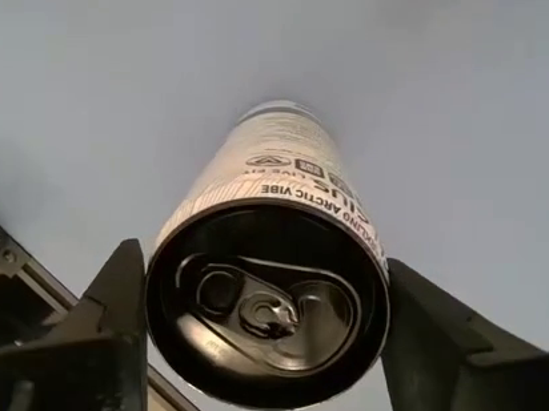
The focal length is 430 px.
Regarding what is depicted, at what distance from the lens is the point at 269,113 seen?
19.8cm

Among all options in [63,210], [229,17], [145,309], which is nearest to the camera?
[145,309]

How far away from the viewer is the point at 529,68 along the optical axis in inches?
8.24

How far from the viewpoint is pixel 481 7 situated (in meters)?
0.202

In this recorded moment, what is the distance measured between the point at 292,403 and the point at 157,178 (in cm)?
17.3

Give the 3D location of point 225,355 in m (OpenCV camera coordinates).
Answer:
(-0.010, 0.031, 0.087)

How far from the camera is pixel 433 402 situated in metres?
0.080

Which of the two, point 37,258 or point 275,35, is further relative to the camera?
point 37,258

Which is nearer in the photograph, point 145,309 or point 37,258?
point 145,309

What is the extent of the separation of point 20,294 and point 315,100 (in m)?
0.221

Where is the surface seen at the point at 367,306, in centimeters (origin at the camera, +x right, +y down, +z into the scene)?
(1.8, 2.0, 8.6)

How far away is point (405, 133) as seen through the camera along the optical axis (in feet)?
0.728

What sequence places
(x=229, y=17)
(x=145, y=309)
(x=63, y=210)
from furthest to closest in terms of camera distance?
(x=63, y=210) > (x=229, y=17) > (x=145, y=309)

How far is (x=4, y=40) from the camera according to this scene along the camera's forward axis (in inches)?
8.59

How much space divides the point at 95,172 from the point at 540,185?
9.40 inches

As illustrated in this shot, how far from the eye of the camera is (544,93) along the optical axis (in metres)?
0.213

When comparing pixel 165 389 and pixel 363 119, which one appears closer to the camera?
pixel 363 119

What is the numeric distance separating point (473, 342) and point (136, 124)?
0.201 m

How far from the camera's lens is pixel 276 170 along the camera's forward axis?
3.74 inches

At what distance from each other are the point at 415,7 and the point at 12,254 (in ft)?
0.888

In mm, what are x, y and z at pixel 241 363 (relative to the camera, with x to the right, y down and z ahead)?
(-7, 33, 87)

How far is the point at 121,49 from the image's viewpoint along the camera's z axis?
217 mm

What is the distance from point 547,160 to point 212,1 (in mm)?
184
